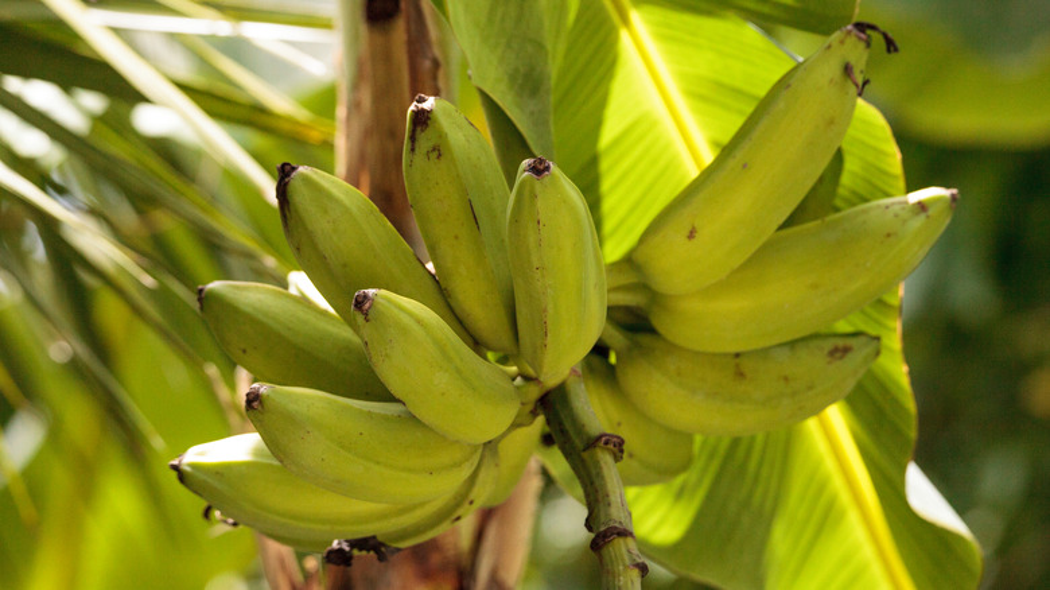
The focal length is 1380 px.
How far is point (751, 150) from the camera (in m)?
0.592
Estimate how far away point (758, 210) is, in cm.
59.3
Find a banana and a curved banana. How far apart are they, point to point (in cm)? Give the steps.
Banana: at (807, 276), depth: about 60.5 cm
Curved banana: at (291, 497), depth: about 57.8 cm
Difference across the image: about 24.0 cm
Depth difference = 60.5 - 57.8 = 2.7 cm
Straight-line distance = sqrt(difference across the image^2 + depth difference^2) = sqrt(24.0^2 + 2.7^2) = 24.2 cm
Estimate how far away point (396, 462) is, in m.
0.556
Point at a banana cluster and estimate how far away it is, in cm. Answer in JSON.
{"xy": [532, 314], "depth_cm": 55.8}
